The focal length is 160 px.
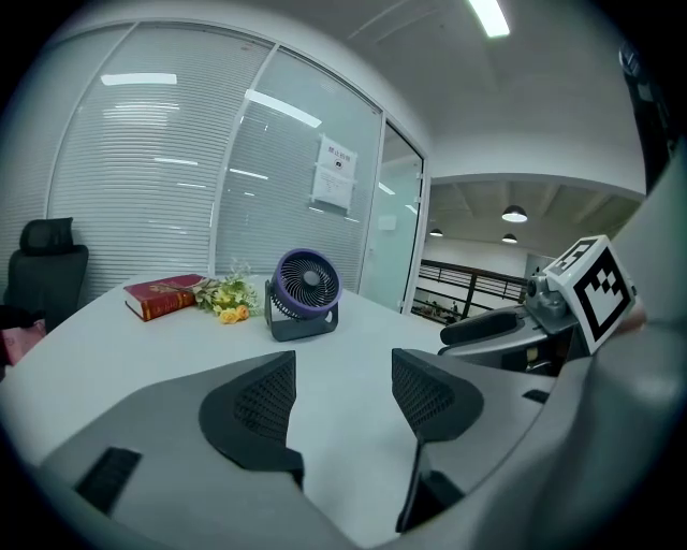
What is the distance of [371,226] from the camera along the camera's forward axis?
1377 mm

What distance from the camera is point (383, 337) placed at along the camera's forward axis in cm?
38.9

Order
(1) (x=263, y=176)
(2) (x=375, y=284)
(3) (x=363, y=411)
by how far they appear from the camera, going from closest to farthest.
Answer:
(3) (x=363, y=411), (1) (x=263, y=176), (2) (x=375, y=284)

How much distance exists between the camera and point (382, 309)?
0.59m

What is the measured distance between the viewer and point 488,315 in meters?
0.16

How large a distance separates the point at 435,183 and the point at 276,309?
2.64 metres

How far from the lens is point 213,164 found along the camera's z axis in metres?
0.59

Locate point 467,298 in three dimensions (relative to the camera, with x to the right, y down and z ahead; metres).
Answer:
(1.523, 0.289, 1.730)

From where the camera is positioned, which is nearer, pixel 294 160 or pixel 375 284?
pixel 294 160

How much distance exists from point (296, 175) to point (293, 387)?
1089 mm

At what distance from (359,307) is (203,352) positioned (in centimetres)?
47.7

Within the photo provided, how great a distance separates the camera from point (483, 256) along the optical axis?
3.22m

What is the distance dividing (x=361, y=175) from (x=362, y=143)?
0.972 ft

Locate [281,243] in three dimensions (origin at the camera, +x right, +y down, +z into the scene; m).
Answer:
(-0.381, -0.191, 0.934)

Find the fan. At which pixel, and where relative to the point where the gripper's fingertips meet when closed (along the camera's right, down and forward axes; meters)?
[303,293], offset (-0.094, -0.014, 0.217)

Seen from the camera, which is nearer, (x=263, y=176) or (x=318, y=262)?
(x=318, y=262)

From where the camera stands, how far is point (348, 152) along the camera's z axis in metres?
1.06

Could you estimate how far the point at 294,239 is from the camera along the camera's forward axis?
38.58 inches
